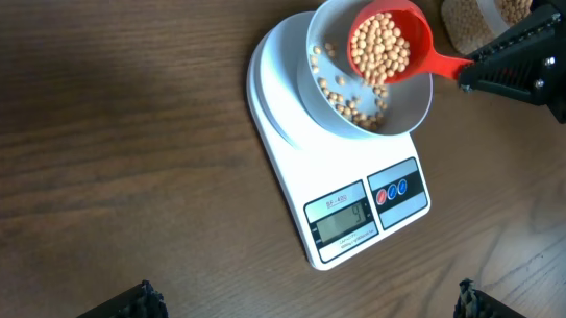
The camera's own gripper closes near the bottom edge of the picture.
Q1. Relative to where the hand is now, is the scale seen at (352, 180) left or right?
[1] left
[2] right
A1. 2

Q2. To reach the scoop seen at (428, 62), how far do I go left or right, up or down, forward or back?
[1] left by 92 millimetres, down by 44 millimetres, forward by 210 millimetres
[2] left by 92 millimetres, up by 44 millimetres, forward by 210 millimetres
[3] right by 92 millimetres, up by 44 millimetres, forward by 210 millimetres
[4] right by 92 millimetres, down by 44 millimetres, forward by 210 millimetres
A2. 3

Q3. How far in front of the end effector tip, along its axis, is the scale?
[1] 214 millimetres
[2] 331 millimetres
[3] 787 millimetres
[4] 510 millimetres
A3. 1

Q4. From the fingertips, how far forward (along the gripper axis) is the display?
[1] 384 millimetres
[2] 195 millimetres
[3] 757 millimetres
[4] 99 millimetres
A4. 2

